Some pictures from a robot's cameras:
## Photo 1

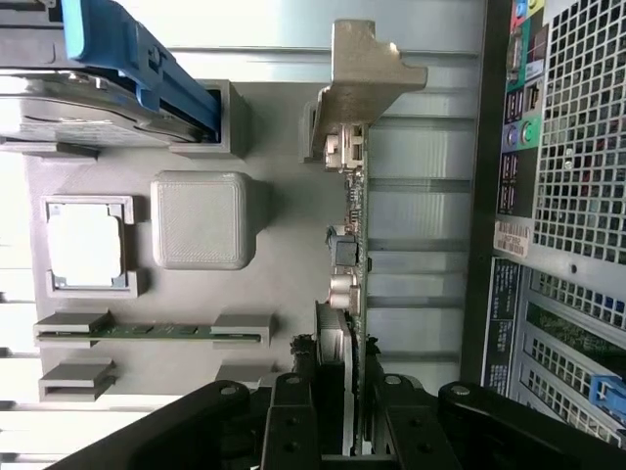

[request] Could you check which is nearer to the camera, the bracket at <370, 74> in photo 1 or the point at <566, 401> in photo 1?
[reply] The bracket at <370, 74> in photo 1
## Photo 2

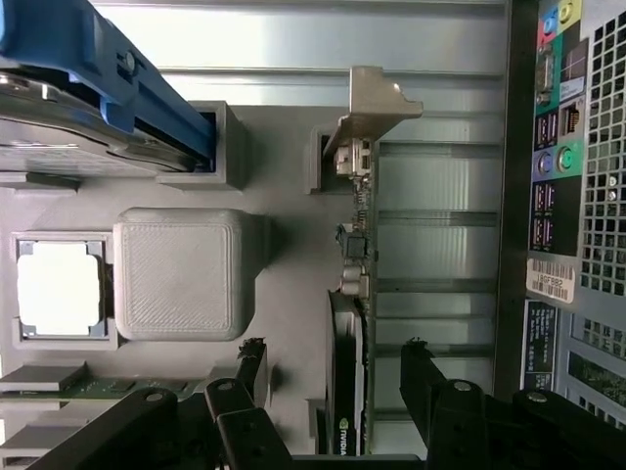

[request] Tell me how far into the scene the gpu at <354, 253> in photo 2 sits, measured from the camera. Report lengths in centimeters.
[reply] 14.9cm
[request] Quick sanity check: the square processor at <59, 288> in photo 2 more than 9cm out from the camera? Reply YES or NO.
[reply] YES
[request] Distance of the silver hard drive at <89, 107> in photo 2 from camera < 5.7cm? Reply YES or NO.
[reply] NO
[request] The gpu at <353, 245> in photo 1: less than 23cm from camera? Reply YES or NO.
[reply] YES
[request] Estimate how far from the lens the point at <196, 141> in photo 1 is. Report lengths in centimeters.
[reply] 20.7cm
